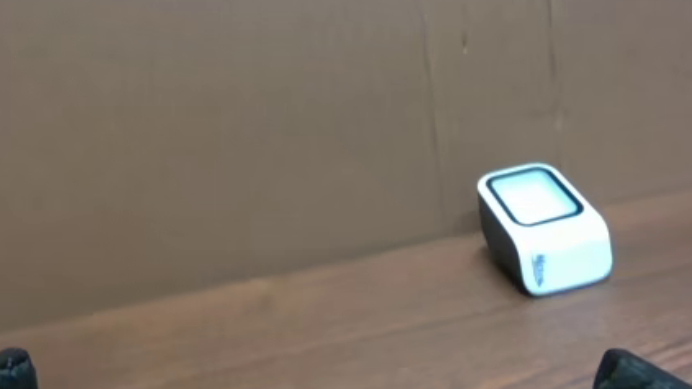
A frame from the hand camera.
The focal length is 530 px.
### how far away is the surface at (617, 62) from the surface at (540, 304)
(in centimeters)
About 31.3 cm apart.

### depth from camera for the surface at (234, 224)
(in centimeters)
Roughly 64.5 cm from the viewpoint.

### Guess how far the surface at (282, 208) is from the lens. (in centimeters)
The camera is 64.5 cm from the surface at (282, 208).

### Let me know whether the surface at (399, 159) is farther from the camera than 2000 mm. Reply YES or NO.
NO

